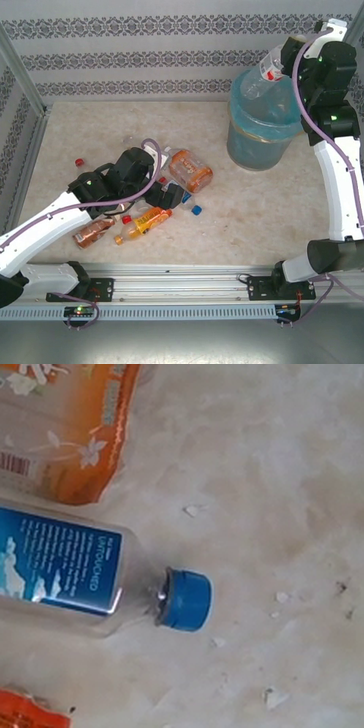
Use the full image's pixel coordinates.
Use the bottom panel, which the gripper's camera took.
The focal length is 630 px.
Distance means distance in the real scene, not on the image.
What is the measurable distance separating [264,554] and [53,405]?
161 mm

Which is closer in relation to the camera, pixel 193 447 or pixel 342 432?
pixel 193 447

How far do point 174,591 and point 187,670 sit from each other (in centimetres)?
5.6

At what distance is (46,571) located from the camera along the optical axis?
0.280m

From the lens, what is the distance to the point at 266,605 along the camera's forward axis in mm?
369

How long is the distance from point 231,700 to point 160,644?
5.0cm

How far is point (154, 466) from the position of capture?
373mm

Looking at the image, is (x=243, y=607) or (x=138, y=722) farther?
(x=243, y=607)

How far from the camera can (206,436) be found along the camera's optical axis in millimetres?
389

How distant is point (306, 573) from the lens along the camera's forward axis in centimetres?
38.1

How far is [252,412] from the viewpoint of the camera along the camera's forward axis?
403 mm

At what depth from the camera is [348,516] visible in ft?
1.315

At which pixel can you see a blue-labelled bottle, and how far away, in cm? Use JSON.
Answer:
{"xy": [21, 561], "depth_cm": 27.7}

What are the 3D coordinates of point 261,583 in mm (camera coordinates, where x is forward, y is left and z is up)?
(372, -46, -22)

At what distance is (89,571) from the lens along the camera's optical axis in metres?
0.285

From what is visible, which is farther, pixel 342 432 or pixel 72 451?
pixel 342 432

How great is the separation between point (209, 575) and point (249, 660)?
0.053 metres

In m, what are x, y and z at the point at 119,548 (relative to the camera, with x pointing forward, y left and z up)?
(0.294, 0.030, -0.001)
